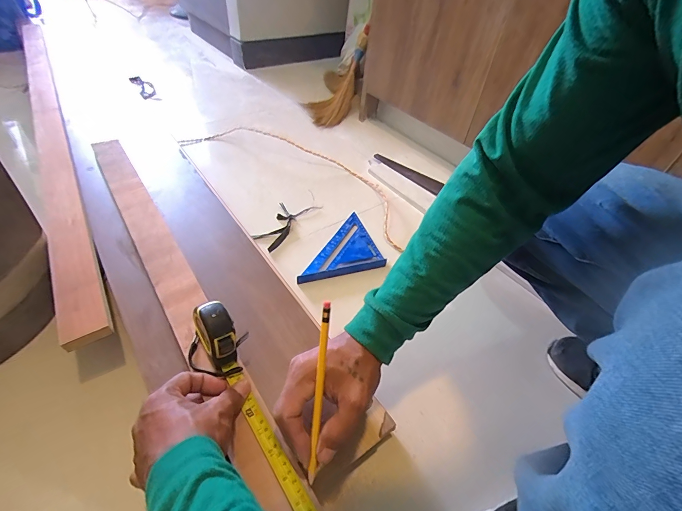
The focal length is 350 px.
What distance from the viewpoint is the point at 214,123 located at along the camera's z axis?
1060 mm

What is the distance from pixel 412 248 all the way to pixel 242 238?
34.8 centimetres

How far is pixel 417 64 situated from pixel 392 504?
3.071 feet

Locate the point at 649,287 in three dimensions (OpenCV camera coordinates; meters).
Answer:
(0.102, 0.010, 0.116)

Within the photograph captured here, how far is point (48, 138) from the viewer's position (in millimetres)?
852

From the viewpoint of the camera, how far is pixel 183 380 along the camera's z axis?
1.237ft

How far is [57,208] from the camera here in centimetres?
59.8

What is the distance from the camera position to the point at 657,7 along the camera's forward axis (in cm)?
21.0

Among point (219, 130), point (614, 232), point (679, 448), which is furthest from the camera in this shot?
point (219, 130)

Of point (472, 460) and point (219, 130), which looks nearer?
point (472, 460)

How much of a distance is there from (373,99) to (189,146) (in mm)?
583

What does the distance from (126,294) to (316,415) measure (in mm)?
355

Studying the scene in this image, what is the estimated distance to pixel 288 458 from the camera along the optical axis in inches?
14.21

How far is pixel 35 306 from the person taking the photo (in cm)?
53.3

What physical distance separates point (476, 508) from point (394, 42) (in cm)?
100.7

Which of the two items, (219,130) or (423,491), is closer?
(423,491)

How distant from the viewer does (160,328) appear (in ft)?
1.62

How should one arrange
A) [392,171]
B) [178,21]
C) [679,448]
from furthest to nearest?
1. [178,21]
2. [392,171]
3. [679,448]

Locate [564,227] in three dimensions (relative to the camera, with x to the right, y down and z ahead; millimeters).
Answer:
(269, -34, 422)

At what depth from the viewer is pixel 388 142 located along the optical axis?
3.402 feet

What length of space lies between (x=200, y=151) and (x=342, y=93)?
0.51 m

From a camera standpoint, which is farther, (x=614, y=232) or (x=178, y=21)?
(x=178, y=21)

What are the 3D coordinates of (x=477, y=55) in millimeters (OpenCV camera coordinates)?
(304, -444, 777)
